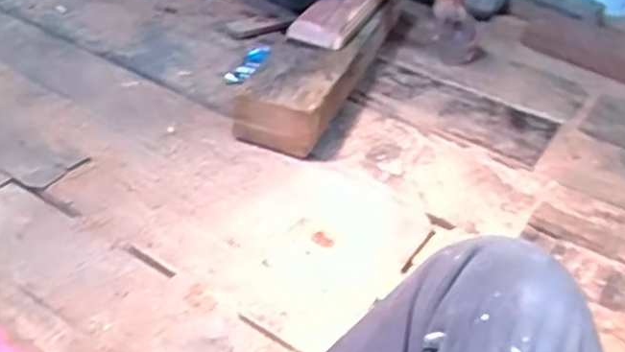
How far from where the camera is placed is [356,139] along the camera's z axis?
3.940 feet

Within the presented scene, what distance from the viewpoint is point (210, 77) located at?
132.5cm

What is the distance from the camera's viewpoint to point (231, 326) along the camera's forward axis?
0.842 meters

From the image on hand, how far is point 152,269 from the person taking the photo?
2.975 ft

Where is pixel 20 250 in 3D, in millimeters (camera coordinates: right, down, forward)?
(-398, 102, 896)

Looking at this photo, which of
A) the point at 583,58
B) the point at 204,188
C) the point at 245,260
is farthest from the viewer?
the point at 583,58

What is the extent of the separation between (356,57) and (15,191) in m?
0.643

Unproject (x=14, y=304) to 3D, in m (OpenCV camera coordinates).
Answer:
(-0.374, 0.162, 0.827)

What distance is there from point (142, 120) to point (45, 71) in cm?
26.8

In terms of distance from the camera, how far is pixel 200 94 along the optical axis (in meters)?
1.243

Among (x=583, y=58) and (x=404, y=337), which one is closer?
(x=404, y=337)

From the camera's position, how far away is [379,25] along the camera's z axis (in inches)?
56.02

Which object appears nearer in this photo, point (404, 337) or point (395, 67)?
point (404, 337)

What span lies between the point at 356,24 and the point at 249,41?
0.924ft

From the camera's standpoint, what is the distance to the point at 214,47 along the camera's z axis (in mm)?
1433

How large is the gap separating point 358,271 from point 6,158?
1.924ft

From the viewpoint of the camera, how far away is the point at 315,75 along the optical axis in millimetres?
1212

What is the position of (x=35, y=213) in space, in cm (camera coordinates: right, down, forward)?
(-40.1, 5.4, 94.9)

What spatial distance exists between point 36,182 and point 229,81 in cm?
43.7

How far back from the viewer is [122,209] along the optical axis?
0.987 m

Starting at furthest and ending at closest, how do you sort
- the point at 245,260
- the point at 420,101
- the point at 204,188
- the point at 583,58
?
the point at 583,58 > the point at 420,101 > the point at 204,188 > the point at 245,260

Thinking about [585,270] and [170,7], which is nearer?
[585,270]

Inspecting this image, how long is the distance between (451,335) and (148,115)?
84.3cm
